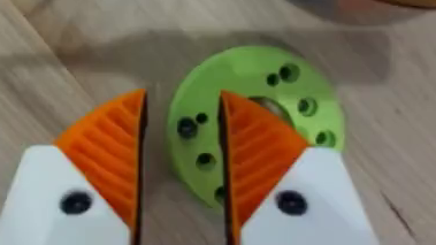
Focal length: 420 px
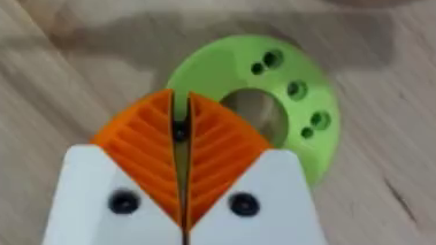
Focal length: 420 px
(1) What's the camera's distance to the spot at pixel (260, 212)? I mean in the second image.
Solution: 5.4 inches
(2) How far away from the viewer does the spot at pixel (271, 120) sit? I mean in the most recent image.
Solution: 8.3 inches
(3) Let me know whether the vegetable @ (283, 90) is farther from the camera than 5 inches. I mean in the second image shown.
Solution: yes
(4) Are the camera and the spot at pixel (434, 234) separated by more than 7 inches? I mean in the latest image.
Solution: yes
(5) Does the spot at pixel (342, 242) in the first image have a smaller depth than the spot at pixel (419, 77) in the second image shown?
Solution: yes
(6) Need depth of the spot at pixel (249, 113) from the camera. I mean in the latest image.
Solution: 8.6 inches
